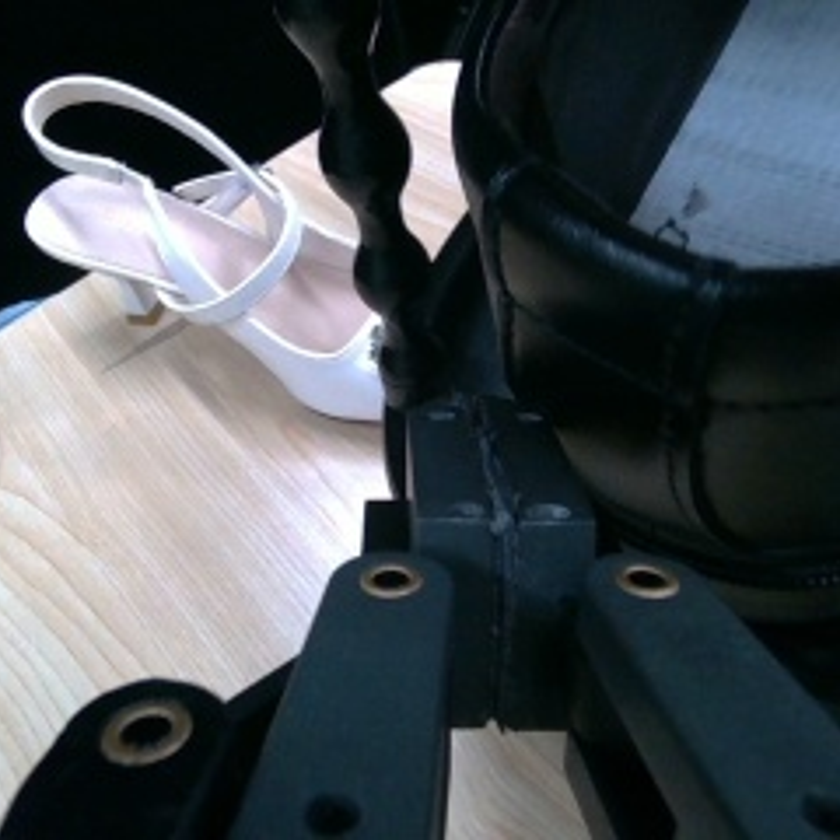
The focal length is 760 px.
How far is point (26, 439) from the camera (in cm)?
34.3
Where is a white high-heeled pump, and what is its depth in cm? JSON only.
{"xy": [250, 281], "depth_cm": 28.1}
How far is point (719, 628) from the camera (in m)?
0.07
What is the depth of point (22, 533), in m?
0.31
